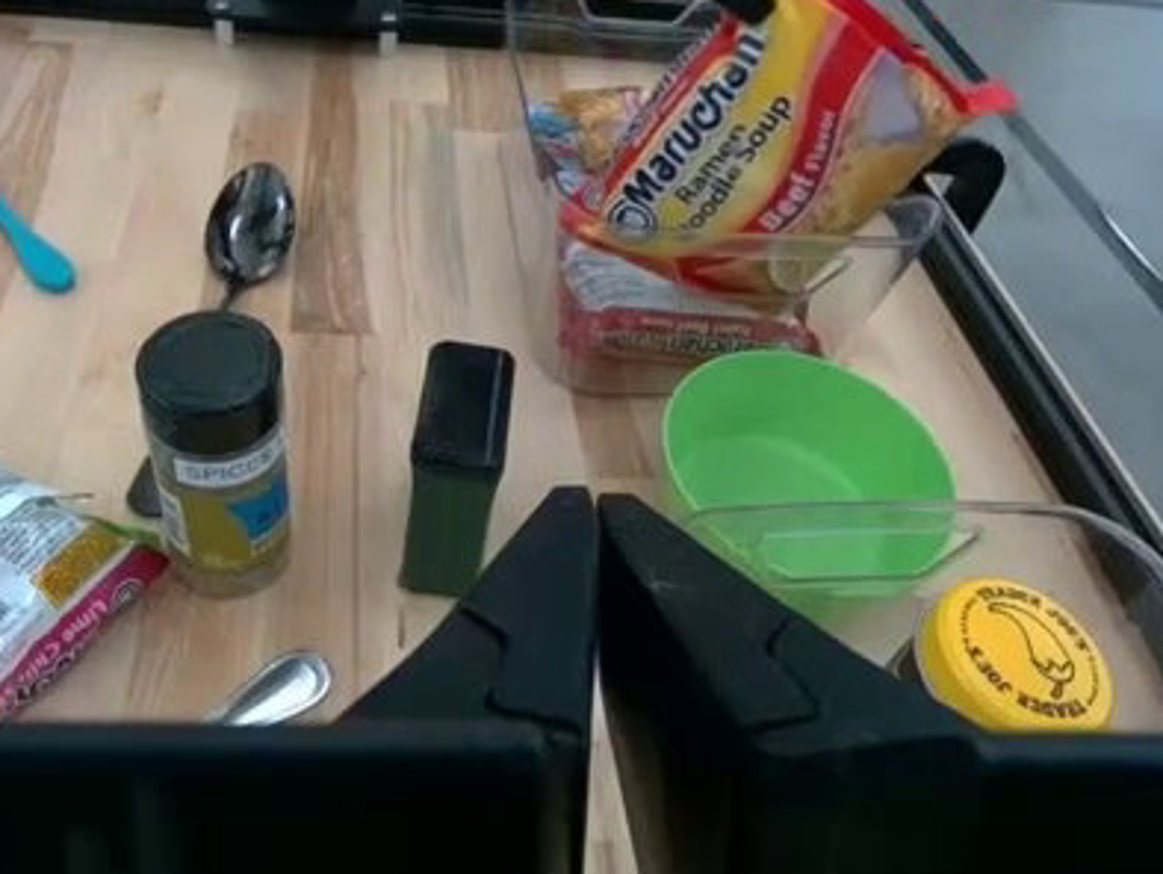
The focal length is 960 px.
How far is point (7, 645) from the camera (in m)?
0.297
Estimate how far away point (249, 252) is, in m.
0.470
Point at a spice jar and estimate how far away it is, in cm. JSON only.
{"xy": [208, 367], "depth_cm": 29.1}
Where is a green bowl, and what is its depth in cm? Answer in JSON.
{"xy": [786, 432], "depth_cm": 43.8}
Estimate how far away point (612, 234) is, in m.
0.396
